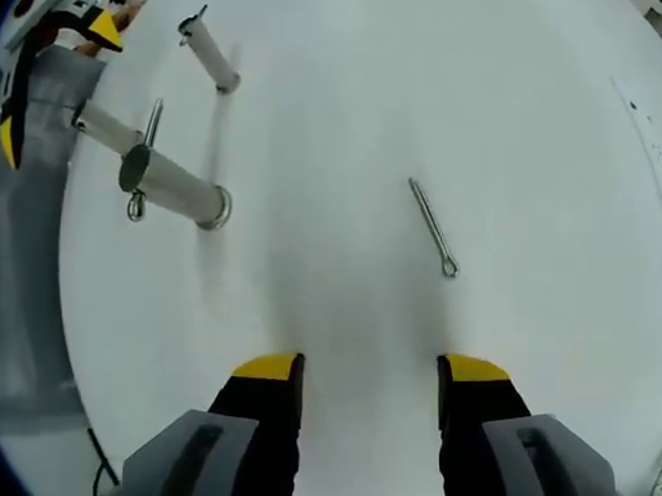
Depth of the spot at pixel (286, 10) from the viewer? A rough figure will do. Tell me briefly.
Somewhere near 16 centimeters.

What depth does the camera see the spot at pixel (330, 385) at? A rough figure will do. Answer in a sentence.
That's 12 centimeters.

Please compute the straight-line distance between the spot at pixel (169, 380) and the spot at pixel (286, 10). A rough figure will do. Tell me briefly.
roughly 29 centimeters

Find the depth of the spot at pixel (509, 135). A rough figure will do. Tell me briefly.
Around 13 centimeters.

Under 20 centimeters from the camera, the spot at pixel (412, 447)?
yep

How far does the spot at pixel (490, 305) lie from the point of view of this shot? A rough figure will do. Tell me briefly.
Looks like 12 centimeters.

